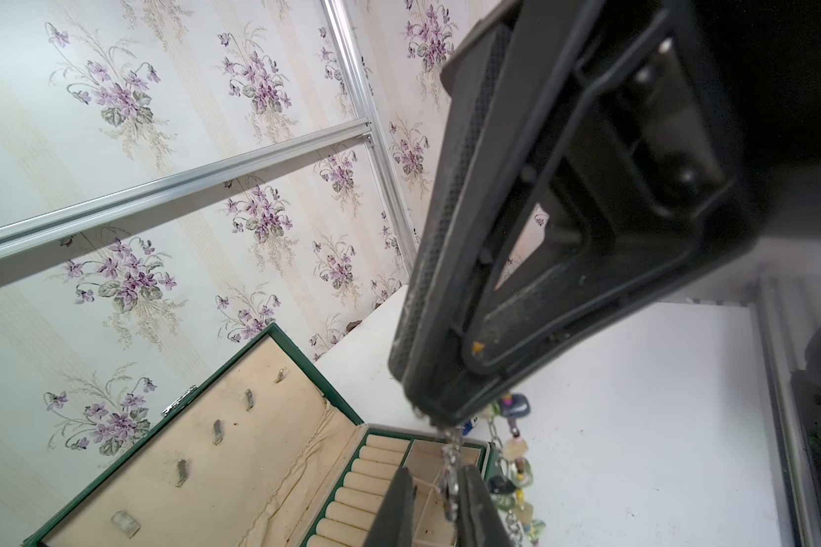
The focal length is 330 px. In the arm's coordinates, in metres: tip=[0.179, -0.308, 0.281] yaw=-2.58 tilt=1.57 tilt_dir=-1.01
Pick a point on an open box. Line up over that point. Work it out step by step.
Open box: pixel (198, 487)
Spot straight below the gripper: (437, 480)
Gap right in the image ≈ -0.259 m
Gap up in the image ≈ 0.135 m (measured parallel to the ground, though from here the point appears below the landing spot)
Image right, in the arm's axes = (cos(yaw), sin(yaw)) = (cos(-2.58), sin(-2.58)) = (-0.846, -0.533)
Image up, in the arm's axes = (-sin(yaw), cos(yaw)) = (0.533, -0.846)
Move = gap right × image right + gap up × image up = -0.259 × (-0.846, -0.533) + 0.135 × (0.533, -0.846) = (0.291, 0.024) m
Target = tip + move = (0.179, -0.308) + (0.291, 0.024) = (0.470, -0.284) m
Length of the move = √(0.291² + 0.024²) = 0.292 m
Lined up to begin with (within 0.02 m)? 0.292 ≥ 0.02, so no
